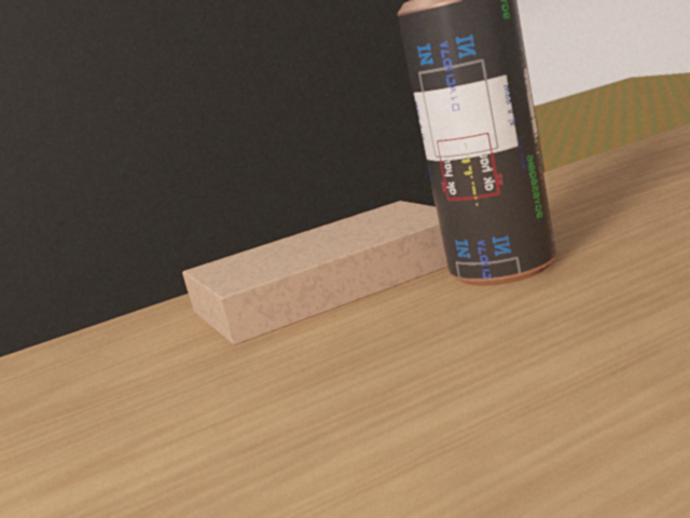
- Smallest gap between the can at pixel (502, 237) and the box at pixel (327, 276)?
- ~0.5 cm
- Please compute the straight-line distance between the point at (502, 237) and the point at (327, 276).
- ~8.7 cm
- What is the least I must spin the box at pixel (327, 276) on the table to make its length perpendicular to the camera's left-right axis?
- ~68°
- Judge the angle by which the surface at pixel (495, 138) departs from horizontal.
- ~90°
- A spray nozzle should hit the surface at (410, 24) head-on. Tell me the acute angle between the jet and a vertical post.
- ~90°
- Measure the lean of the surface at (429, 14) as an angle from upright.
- ~0°
